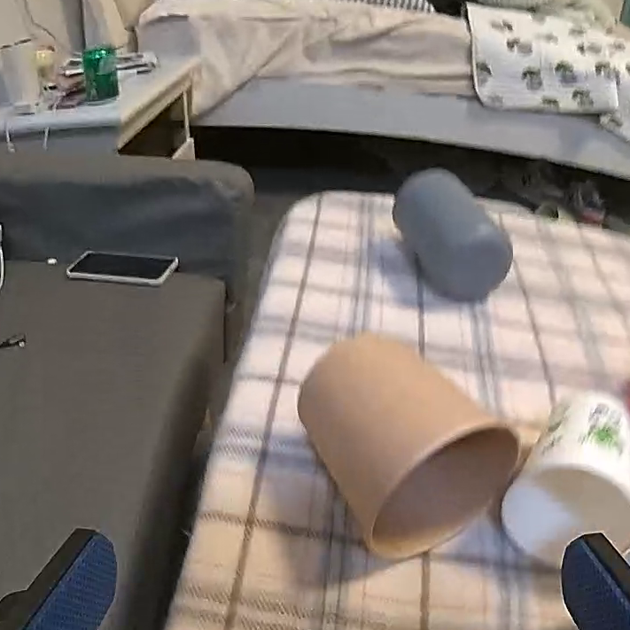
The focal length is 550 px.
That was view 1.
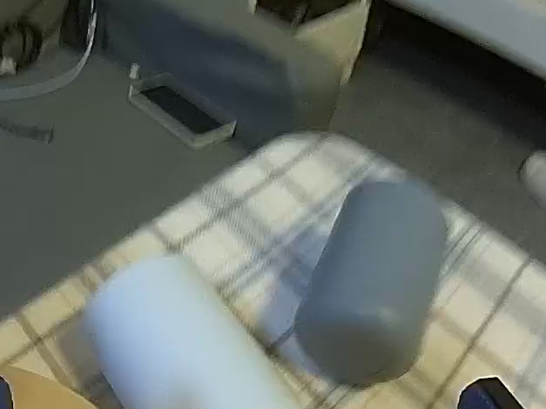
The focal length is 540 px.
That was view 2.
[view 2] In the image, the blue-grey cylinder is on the right.
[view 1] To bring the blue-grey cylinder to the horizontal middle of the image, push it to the left.
